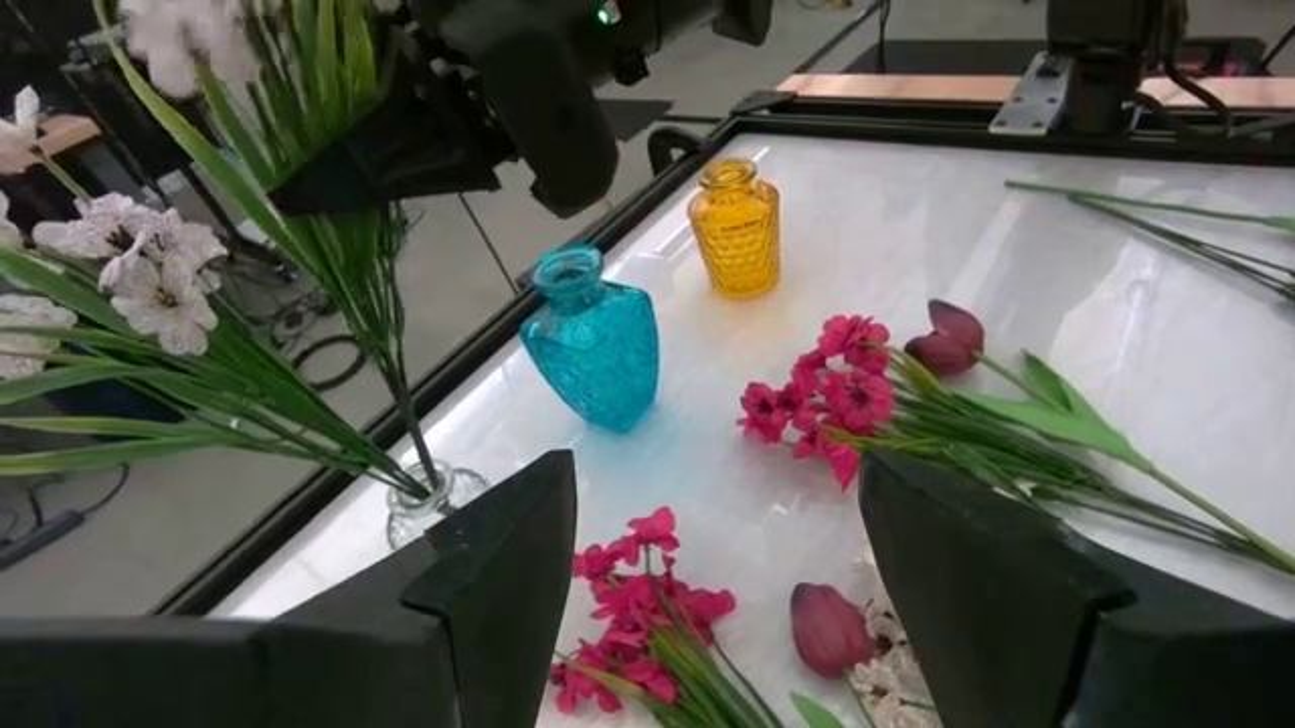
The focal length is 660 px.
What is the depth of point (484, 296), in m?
2.413
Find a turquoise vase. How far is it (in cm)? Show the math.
Pixel: (591, 332)
Edge pixels: (550, 384), (634, 288)
Size in the image = √((634 - 550)² + (384 - 288)²) = 128 px
Physical size ≈ 8.6 cm
Depth = focal length · physical size / size in the image = 660 · 8.6 / 128 = 44.3 cm
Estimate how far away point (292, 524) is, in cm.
46.8
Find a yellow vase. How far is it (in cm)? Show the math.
Pixel: (735, 203)
Edge pixels: (732, 160), (736, 295)
Size in the image = √((736 - 732)² + (295 - 160)²) = 135 px
Physical size ≈ 11.1 cm
Depth = focal length · physical size / size in the image = 660 · 11.1 / 135 = 54.3 cm
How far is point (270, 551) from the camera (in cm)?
46.0
